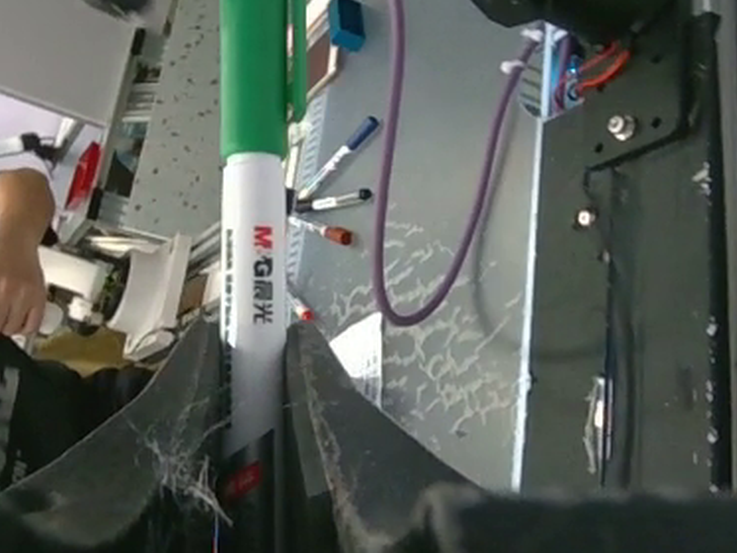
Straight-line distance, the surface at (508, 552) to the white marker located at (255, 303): 0.099 meters.
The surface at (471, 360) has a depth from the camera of 0.563 meters.
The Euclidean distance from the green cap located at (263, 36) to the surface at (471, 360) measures 0.445 meters.
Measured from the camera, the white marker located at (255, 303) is 0.130 meters away.
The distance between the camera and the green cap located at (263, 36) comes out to 0.135 meters.
